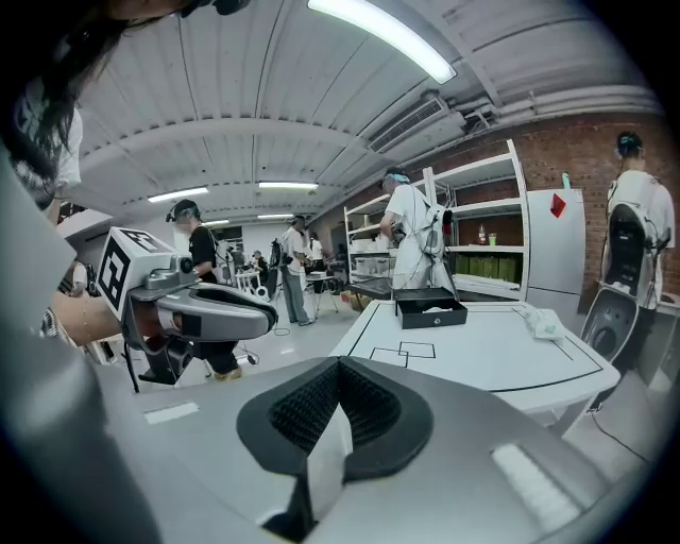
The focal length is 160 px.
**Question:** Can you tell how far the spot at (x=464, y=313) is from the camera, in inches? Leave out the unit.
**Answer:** 18.7

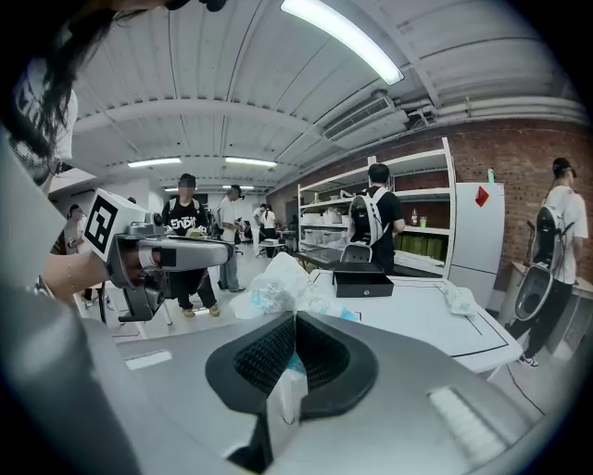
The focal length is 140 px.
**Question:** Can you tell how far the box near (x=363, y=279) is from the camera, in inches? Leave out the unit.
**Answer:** 24.8

